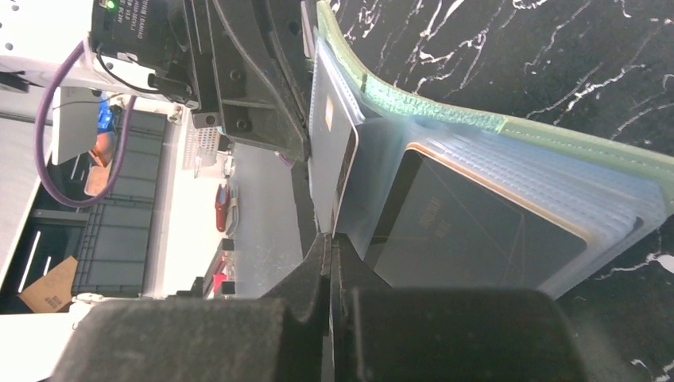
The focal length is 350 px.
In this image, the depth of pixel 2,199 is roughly 2.29 meters.
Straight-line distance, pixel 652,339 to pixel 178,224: 2.43 meters.
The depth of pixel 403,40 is 0.32 meters.
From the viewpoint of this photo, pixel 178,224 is 2.26 meters away.
